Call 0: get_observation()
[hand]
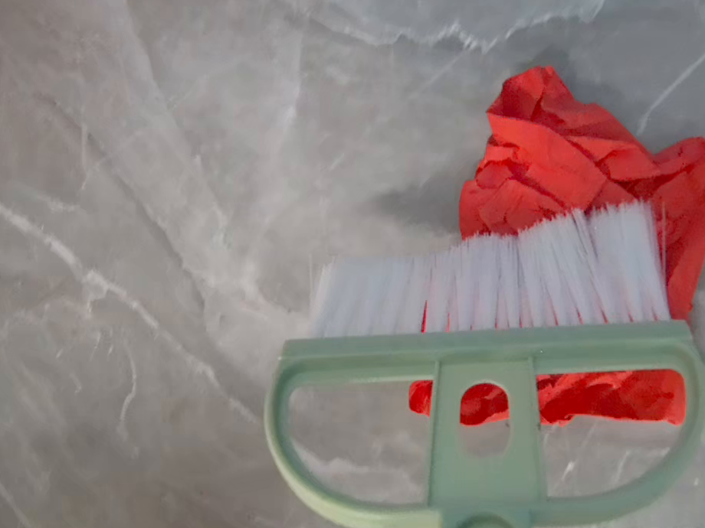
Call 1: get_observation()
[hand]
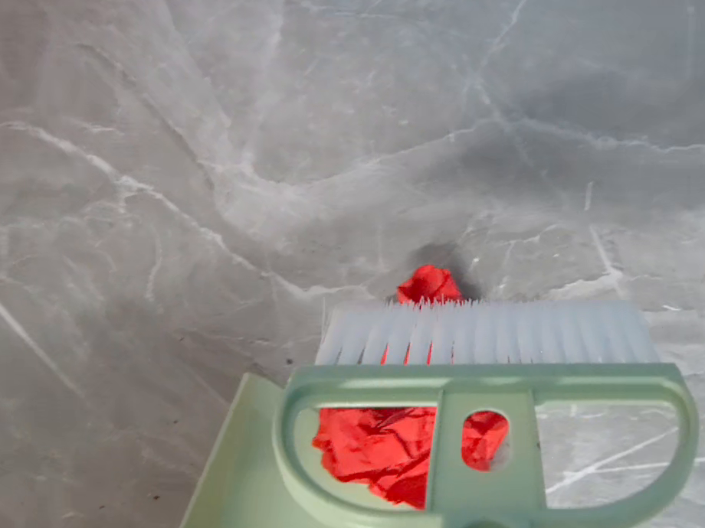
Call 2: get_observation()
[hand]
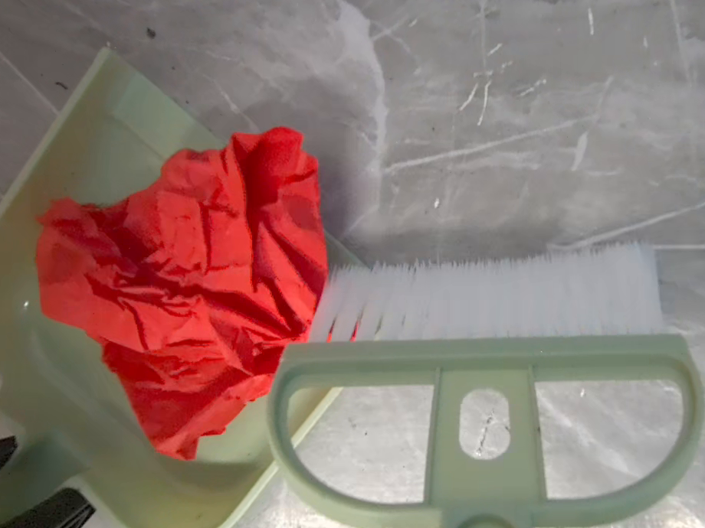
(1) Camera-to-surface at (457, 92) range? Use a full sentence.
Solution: From the lens, the surface at (457, 92) is about 17 centimetres away.
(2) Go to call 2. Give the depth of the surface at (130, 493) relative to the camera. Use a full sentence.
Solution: The z-distance from the camera to the surface at (130, 493) is 20 centimetres.
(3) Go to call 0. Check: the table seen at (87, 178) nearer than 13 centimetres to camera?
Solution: No
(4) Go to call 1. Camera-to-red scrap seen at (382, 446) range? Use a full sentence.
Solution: The red scrap seen at (382, 446) has a depth from the camera of 25 centimetres.
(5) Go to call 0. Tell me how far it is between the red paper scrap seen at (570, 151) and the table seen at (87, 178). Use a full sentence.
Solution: The red paper scrap seen at (570, 151) and the table seen at (87, 178) sit about 24 centimetres from each other.
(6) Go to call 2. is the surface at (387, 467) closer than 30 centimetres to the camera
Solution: Yes
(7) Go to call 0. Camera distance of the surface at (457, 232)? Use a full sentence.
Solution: The z-distance from the camera to the surface at (457, 232) is 18 centimetres.
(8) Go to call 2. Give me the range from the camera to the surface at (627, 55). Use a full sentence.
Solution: The distance from the camera to the surface at (627, 55) comes out to 15 centimetres.
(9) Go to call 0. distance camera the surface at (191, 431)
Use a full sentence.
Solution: Looking through the camera, the surface at (191, 431) is about 25 centimetres away.
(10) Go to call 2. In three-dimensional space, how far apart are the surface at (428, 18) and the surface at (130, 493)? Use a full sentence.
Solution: The 3D distance between the surface at (428, 18) and the surface at (130, 493) comes to 18 centimetres.
